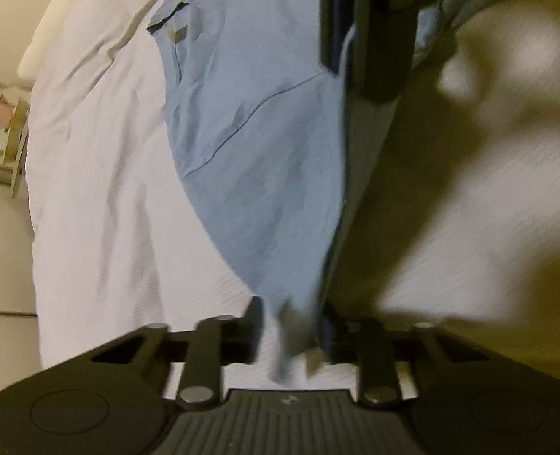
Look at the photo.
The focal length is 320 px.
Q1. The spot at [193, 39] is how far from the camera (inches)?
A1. 12.4 in

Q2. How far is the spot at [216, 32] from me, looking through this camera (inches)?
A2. 11.6 in

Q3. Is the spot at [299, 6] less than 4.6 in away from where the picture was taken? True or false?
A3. false

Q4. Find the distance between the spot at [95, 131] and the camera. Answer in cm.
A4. 47.9 cm

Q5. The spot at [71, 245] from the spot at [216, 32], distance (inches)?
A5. 16.2 in

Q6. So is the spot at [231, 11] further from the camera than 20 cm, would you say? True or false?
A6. true

